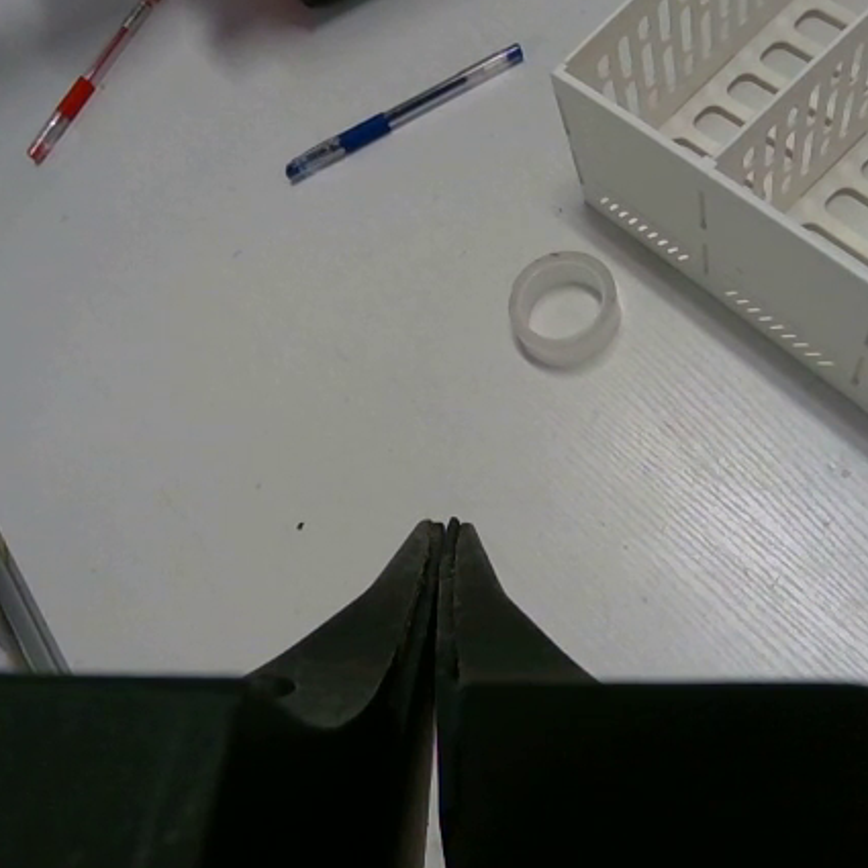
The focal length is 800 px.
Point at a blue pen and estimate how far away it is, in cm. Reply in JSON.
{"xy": [372, 129], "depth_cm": 45.5}
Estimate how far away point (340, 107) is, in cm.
47.5
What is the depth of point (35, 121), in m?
0.56
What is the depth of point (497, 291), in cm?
40.5
